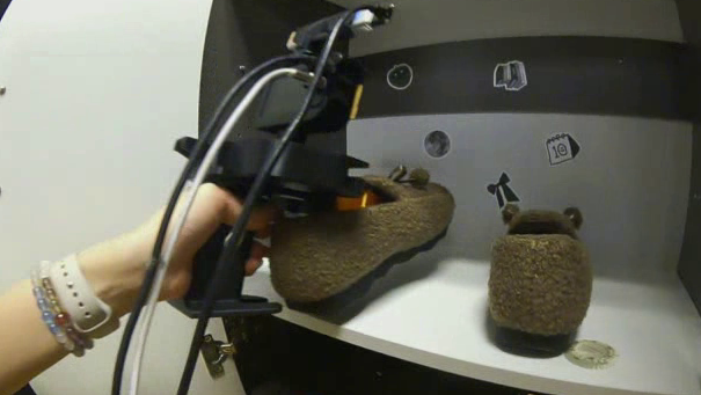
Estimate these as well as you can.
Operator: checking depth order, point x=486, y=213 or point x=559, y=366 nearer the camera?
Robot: point x=559, y=366
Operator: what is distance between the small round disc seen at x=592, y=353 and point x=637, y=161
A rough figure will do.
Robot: approximately 29cm
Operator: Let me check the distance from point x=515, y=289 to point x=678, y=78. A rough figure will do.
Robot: approximately 38cm
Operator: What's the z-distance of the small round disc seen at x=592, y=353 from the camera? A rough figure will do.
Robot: approximately 19cm
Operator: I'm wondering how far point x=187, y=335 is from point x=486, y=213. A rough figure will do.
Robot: approximately 41cm
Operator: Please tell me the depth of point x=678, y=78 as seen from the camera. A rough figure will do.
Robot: approximately 29cm
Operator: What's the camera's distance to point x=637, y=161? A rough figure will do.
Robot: approximately 34cm
